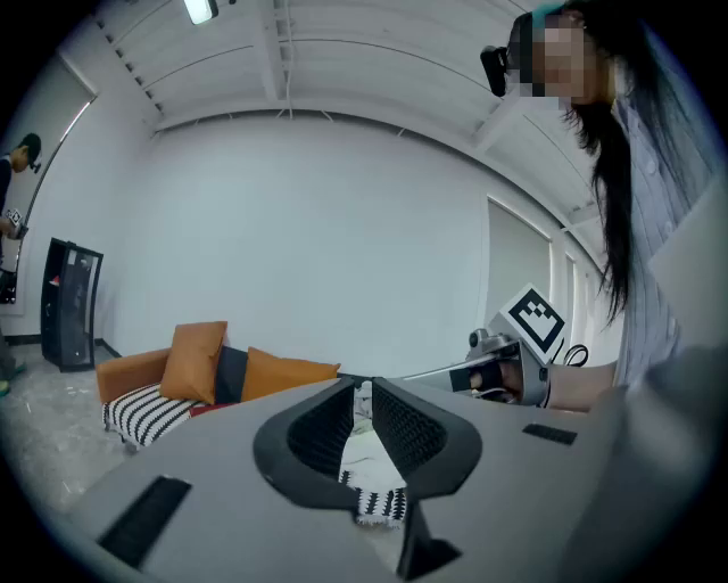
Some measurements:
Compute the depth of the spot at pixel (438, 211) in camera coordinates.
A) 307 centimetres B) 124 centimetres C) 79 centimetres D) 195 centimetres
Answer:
B) 124 centimetres
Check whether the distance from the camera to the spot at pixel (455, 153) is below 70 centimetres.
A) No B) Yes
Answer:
A) No
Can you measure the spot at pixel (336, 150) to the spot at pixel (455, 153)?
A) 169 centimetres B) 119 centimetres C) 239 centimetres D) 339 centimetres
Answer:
B) 119 centimetres
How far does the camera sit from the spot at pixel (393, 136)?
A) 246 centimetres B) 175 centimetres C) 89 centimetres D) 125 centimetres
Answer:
D) 125 centimetres
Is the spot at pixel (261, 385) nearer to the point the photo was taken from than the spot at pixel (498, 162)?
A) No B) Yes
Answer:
B) Yes
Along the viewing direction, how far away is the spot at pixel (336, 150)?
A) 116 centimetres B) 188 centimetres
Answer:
A) 116 centimetres
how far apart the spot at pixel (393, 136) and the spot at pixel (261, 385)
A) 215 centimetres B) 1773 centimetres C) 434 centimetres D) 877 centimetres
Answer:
A) 215 centimetres
